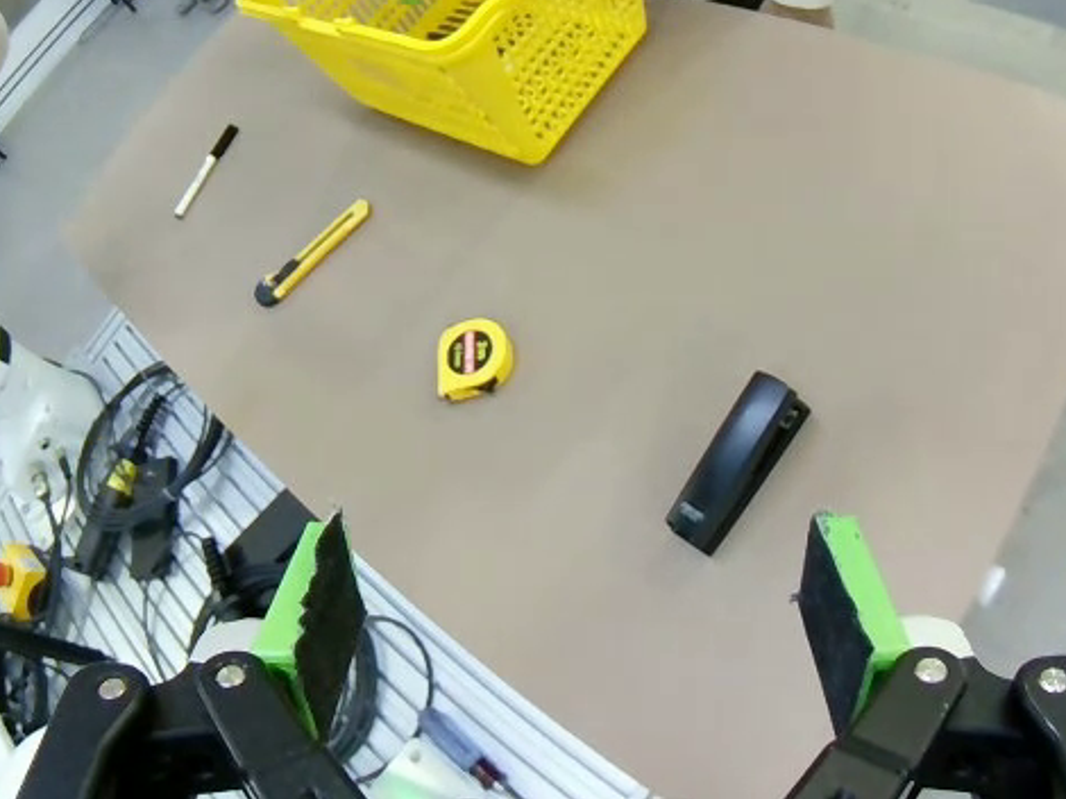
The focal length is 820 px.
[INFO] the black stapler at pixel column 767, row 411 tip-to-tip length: 11 centimetres
